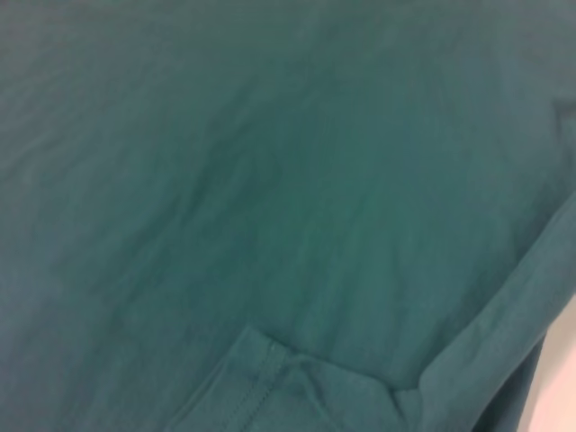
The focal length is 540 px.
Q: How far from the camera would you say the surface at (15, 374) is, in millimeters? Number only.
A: 233
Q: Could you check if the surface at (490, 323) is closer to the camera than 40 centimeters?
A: Yes.
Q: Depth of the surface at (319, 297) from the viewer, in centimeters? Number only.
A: 24.3
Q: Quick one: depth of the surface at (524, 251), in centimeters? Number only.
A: 25.7
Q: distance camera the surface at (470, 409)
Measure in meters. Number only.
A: 0.208
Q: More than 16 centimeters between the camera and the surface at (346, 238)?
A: Yes.
